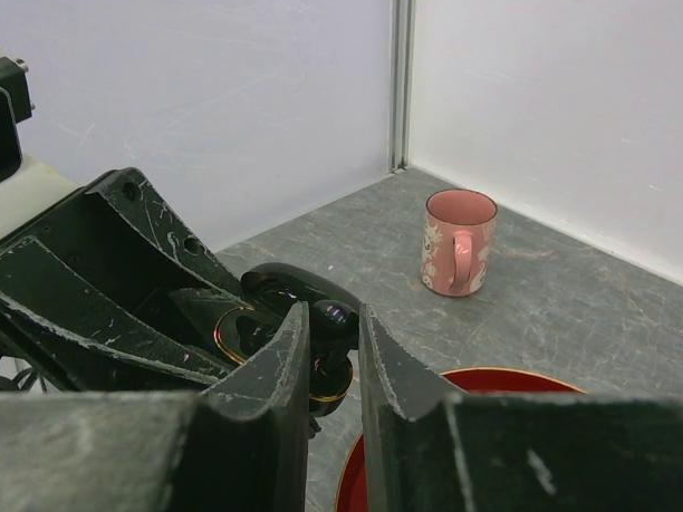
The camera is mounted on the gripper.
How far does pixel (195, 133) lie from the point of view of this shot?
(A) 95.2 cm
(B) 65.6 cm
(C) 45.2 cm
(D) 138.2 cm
B
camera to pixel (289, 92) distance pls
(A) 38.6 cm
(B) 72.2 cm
B
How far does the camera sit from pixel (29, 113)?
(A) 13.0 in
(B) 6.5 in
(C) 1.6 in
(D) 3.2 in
B
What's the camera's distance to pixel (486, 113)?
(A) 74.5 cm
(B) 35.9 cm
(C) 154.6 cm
A
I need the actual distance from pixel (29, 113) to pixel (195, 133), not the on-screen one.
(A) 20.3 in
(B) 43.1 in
A
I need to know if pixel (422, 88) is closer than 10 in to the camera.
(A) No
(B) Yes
A
